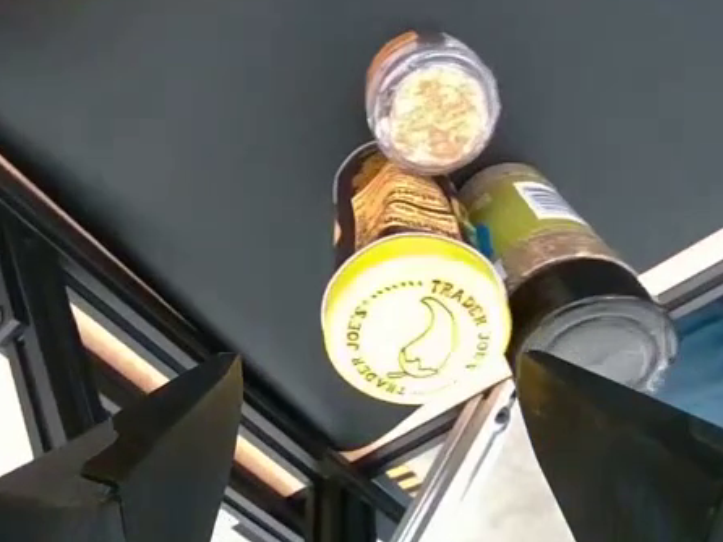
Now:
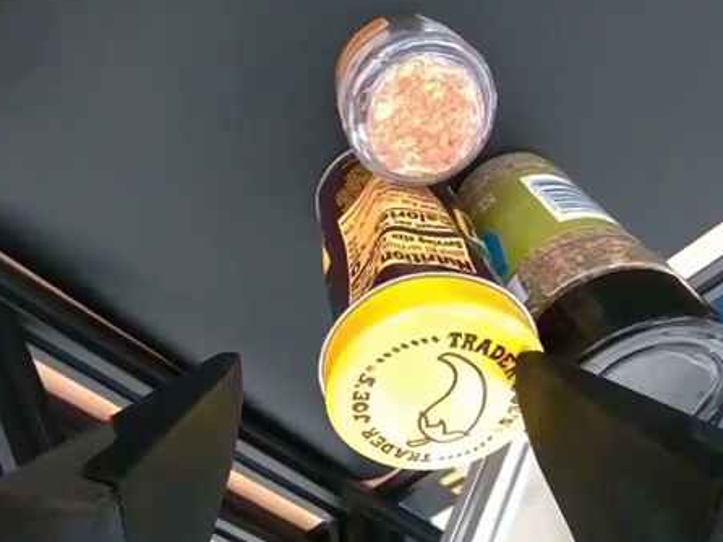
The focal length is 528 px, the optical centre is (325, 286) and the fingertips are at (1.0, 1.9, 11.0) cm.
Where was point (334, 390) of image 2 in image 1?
[333, 319]
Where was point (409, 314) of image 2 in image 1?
[401, 262]
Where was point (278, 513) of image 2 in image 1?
[262, 477]
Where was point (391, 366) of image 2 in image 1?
[381, 302]
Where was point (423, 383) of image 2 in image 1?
[406, 322]
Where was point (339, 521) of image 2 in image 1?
[316, 486]
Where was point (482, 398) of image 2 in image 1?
[452, 340]
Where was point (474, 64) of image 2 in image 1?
[484, 77]
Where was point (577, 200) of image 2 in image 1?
[558, 204]
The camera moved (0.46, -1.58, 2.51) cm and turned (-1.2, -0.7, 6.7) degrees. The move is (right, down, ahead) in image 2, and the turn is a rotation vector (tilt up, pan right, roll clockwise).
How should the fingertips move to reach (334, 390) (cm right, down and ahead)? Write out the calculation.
Same point in image 1: (333, 319)
Lens distortion: small
With the camera's turn undone = (333, 319) rotated by (1.2, 0.7, -6.7) degrees = (343, 306)
Parallax in y = 306 − 390 = -84 px
Pixels from centre = 306 − 286 = 20 px
Depth = (focal length × move down − pixels from centre × move ahead) ÷ parallax = (528 × (-1.58) − 20 × 2.51) ÷ (-84) = (-834.24 − 50.2) ÷ (-84) = -884.44 ÷ (-84) = 10.5 cm
Right of the camera = (x − centre x) × depth ÷ focal length = (334 − 325) × 10.5 ÷ 528 = 0.2 cm
Down from the camera = (y − centre y) × depth ÷ focal length = (390 − 286) × 10.5 ÷ 528 = 2.1 cm
From the fingertips = (right, down, depth) − fingertips = (0.2, 2.1, 10.5) − (1.0, 1.9, 11.0) = (-0.8, 0.2, -0.5) cm
Between the fingers? yes
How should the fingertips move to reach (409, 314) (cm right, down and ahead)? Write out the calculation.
Same point in image 1: (401, 262)
Lens distortion: small
With the camera's turn undone = (401, 262) rotated by (1.2, 0.7, -6.7) degrees = (404, 242)
Parallax in y = 242 − 314 = -72 px
Pixels from centre = 242 − 286 = -44 px
Depth = (focal length × move down − pixels from centre × move ahead) ÷ parallax = (528 × (-1.58) − (-44) × 2.51) ÷ (-72) = (-834.24 − (-110.44)) ÷ (-72) = -723.8 ÷ (-72) = 10.1 cm
Right of the camera = (x − centre x) × depth ÷ focal length = (409 − 325) × 10.1 ÷ 528 = 1.6 cm
Down from the camera = (y − centre y) × depth ÷ focal length = (314 − 286) × 10.1 ÷ 528 = 0.5 cm
From the fingertips = (right, down, depth) − fingertips = (1.6, 0.5, 10.1) − (1.0, 1.9, 11.0) = (0.6, -1.4, -0.9) cm
Between the fingers? maybe
